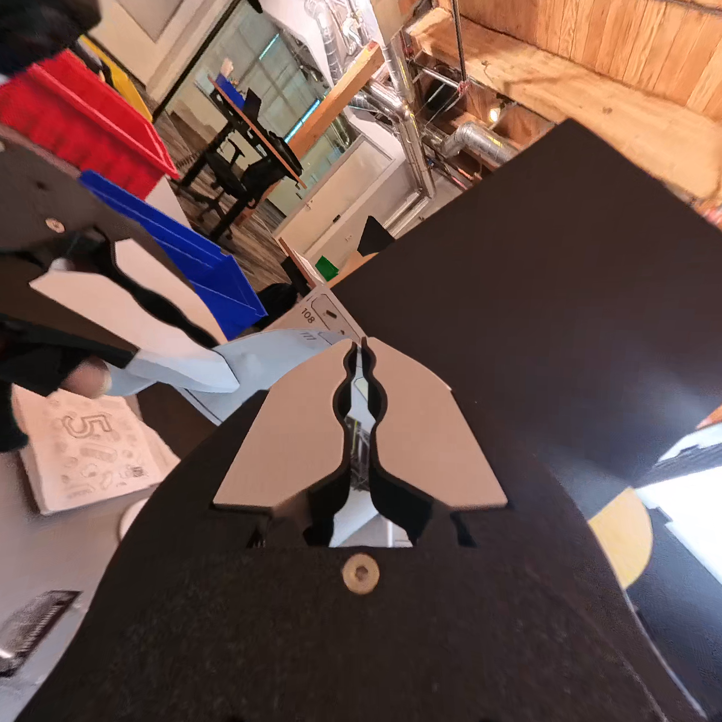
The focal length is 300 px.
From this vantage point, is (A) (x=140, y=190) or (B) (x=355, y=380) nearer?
(B) (x=355, y=380)

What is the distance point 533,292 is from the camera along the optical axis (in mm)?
278

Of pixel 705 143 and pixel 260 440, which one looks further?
pixel 705 143

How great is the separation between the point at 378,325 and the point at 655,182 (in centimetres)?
30.1

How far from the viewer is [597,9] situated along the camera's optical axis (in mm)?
2194

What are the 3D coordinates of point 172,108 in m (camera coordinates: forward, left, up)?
(4.738, 2.950, 3.955)

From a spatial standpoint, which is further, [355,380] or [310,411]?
[355,380]

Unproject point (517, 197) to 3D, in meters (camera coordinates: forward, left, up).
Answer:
(0.304, -0.157, 0.164)

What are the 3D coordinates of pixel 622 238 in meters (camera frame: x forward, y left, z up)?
(0.282, -0.243, 0.114)

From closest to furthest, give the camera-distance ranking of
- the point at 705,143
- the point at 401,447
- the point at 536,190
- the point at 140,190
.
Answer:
the point at 401,447 → the point at 536,190 → the point at 140,190 → the point at 705,143

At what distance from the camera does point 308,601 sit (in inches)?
1.82

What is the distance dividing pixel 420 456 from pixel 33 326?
0.460 feet

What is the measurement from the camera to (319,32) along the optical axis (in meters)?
4.02

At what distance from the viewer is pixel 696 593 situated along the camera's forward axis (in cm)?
27.6

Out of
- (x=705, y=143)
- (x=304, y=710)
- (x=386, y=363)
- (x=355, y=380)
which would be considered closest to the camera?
(x=304, y=710)

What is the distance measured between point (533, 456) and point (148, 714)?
0.08 metres

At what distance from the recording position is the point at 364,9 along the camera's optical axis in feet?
9.87

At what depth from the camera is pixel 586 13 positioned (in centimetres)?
226.8

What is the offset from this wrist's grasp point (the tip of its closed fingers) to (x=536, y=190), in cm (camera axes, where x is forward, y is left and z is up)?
(16.0, -17.7, 16.3)

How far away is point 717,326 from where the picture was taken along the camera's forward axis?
0.25 m

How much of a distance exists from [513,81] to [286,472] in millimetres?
4045

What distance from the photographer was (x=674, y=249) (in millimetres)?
274

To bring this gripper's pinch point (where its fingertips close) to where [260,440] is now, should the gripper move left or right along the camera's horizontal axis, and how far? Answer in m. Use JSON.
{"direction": "left", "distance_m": 0.026}

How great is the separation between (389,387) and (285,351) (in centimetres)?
9.3

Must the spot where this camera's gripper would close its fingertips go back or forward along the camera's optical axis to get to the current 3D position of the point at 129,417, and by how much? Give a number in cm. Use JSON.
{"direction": "forward", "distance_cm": 21.3}

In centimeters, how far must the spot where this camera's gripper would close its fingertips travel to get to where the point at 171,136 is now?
577.0

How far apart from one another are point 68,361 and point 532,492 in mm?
180
